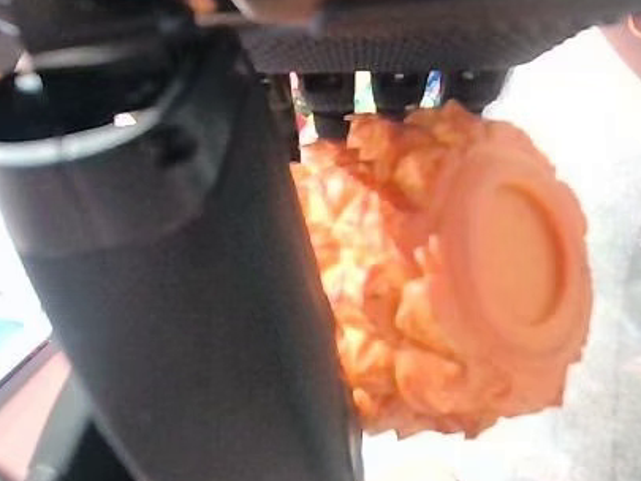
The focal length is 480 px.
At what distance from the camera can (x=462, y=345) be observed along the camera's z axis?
0.293 feet

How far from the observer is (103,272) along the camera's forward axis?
0.052 m

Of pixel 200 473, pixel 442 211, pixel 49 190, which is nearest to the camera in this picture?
pixel 49 190

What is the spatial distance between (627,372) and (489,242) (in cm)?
63.9

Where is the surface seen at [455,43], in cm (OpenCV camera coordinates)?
(1.9, -2.8, 6.5)

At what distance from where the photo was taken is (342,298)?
3.67 inches

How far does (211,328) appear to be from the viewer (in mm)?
58

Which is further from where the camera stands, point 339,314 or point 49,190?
point 339,314

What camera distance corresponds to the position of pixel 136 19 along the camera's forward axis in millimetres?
50

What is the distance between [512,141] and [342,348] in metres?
0.059

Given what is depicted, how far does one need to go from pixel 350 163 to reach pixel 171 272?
2.41 inches

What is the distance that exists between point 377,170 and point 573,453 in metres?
0.665

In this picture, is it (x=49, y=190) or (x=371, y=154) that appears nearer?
(x=49, y=190)

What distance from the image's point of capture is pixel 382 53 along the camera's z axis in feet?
0.229

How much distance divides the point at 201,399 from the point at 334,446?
2.5 centimetres

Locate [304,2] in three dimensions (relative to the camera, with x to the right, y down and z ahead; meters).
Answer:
(-0.002, -0.026, 0.051)

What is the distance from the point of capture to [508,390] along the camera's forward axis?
0.313 feet

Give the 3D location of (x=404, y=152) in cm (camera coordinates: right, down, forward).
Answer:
(1.8, -1.9, 10.2)

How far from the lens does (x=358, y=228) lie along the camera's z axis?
0.099 m

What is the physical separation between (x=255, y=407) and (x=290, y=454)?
0.012 m

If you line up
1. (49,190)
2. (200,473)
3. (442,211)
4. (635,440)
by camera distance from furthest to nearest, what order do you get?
(635,440), (442,211), (200,473), (49,190)

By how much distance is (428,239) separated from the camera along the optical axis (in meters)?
0.094

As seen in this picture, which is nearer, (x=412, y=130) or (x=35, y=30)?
(x=35, y=30)
